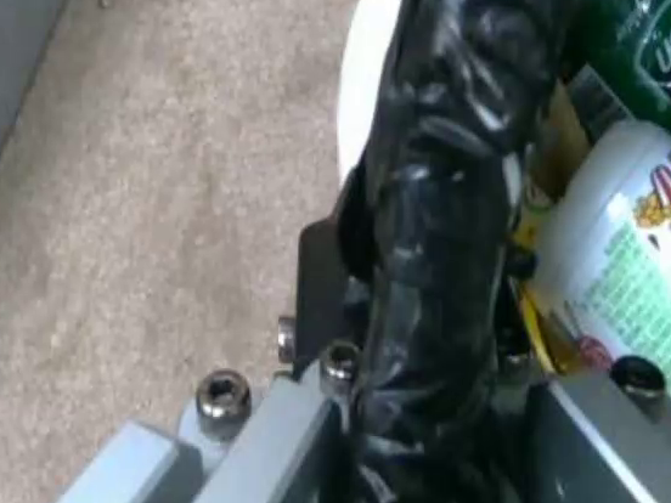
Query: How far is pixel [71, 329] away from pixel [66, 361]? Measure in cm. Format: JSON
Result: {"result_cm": 1.8}
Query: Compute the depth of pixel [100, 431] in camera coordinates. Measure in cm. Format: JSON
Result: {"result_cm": 39.4}
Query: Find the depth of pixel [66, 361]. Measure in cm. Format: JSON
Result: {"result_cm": 41.1}
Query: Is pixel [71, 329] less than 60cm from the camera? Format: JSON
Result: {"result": true}
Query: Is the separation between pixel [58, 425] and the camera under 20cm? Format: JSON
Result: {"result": false}
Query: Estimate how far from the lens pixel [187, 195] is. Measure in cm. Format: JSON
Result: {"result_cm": 44.4}
